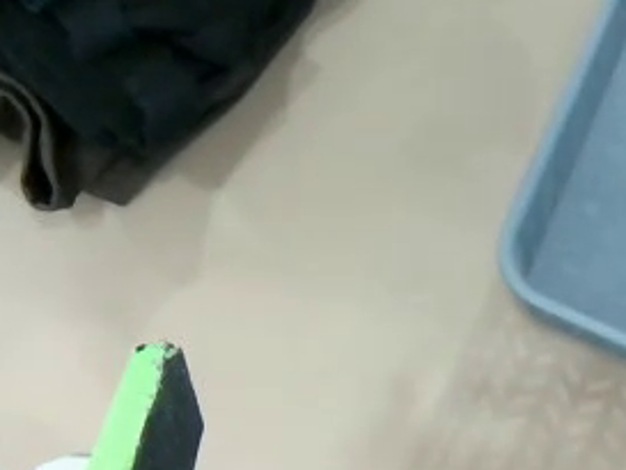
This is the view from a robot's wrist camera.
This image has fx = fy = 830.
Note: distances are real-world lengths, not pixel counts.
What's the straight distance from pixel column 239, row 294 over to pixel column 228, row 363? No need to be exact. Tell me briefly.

Roughly 0.04 meters.

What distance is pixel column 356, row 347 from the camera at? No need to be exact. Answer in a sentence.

Its depth is about 0.44 meters.

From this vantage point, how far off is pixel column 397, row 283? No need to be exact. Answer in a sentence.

The depth is 0.44 meters.

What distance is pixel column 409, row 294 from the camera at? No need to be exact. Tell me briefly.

Approximately 0.44 meters.

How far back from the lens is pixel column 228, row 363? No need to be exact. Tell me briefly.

Close to 0.46 meters.

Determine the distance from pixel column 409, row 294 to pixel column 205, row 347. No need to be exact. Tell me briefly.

About 0.12 meters apart.

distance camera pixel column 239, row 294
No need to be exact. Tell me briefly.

Estimated at 0.46 meters.

